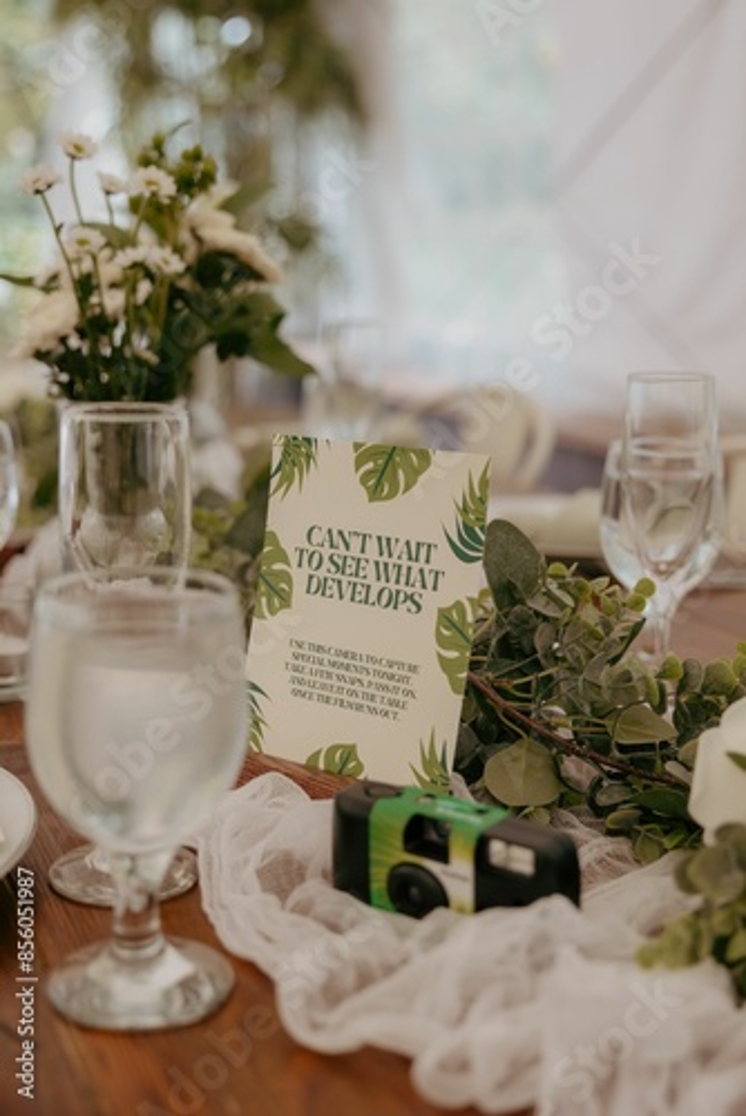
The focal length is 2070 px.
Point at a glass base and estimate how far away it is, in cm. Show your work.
Location: (141, 987)
Edges: (48, 992), (233, 980)
Apparent size = sqrt((233 - 48)^2 + (992 - 980)^2) = 185 px
Physical size: about 7.7 cm
Depth = focal length * physical size / apparent size = 2070 * 7.7 / 185 = 86.2 cm
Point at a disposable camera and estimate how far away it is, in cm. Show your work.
Location: (445, 853)
Edges: (333, 835), (579, 871)
Apparent size = sqrt((579 - 333)^2 + (871 - 835)^2) = 249 px
Physical size: about 10.6 cm
Depth = focal length * physical size / apparent size = 2070 * 10.6 / 249 = 88.1 cm
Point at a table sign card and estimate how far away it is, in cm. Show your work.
Location: (365, 605)
Edges: (351, 771), (378, 445)
Apparent size = sqrt((378 - 351)^2 + (771 - 445)^2) = 327 px
Physical size: about 15.8 cm
Depth = focal length * physical size / apparent size = 2070 * 15.8 / 327 = 100.0 cm
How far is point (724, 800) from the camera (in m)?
0.88
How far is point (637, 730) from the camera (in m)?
0.98
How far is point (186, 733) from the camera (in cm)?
81.8
